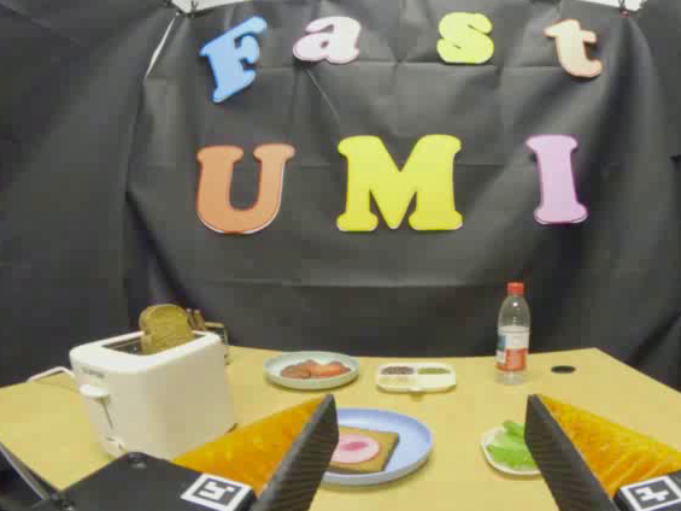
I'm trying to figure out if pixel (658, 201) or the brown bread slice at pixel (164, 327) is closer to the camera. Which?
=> That's the brown bread slice at pixel (164, 327).
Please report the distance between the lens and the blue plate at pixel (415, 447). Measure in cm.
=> About 43.2 centimeters.
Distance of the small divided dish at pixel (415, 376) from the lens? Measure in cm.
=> 73.9 centimeters.
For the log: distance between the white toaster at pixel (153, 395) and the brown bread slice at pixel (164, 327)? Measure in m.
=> approx 0.118 meters
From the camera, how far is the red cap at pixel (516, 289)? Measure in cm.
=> About 65.7 centimeters.
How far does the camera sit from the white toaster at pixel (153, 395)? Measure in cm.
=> Estimated at 34.8 centimeters.
